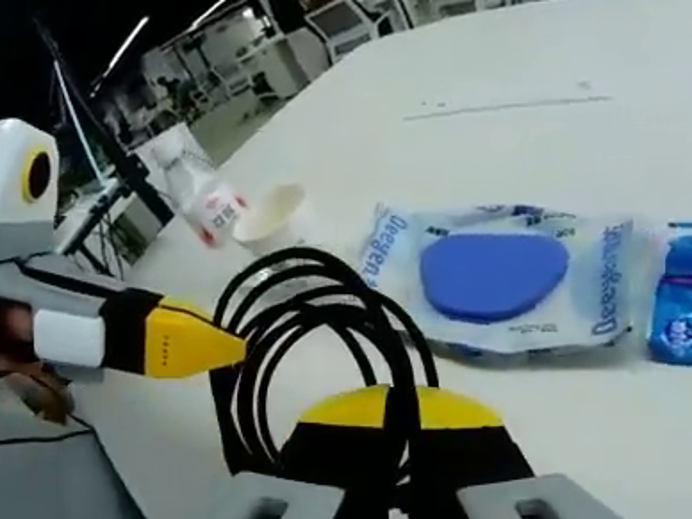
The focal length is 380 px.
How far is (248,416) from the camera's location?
6.20 inches

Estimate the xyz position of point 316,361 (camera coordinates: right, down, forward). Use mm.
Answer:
(-24, 78, 283)

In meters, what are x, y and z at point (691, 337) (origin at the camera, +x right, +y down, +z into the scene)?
(0.185, 0.051, 0.139)

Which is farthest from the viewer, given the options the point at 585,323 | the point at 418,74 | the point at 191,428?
the point at 418,74

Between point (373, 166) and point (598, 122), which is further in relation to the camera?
point (373, 166)

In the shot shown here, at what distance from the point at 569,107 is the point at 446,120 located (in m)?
0.159

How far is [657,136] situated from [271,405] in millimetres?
409

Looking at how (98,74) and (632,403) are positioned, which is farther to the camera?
(98,74)

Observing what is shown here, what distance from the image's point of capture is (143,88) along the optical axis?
4.438 metres

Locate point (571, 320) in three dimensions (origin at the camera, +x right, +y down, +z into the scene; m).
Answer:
(0.130, 0.039, 0.190)

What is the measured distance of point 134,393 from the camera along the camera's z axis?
373mm

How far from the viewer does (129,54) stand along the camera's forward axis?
4127 millimetres

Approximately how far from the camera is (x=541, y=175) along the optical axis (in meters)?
0.295

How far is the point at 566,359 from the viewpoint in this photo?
186mm

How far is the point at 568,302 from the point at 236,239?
255 mm

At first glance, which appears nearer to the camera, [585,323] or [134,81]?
[585,323]

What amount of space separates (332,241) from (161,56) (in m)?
5.613

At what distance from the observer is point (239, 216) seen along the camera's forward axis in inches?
13.71

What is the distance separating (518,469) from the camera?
0.065 meters

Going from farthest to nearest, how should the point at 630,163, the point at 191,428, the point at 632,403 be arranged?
the point at 191,428 → the point at 630,163 → the point at 632,403

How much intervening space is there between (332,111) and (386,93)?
11.5cm

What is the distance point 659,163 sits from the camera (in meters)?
0.228

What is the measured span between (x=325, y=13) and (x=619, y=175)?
285.7 centimetres
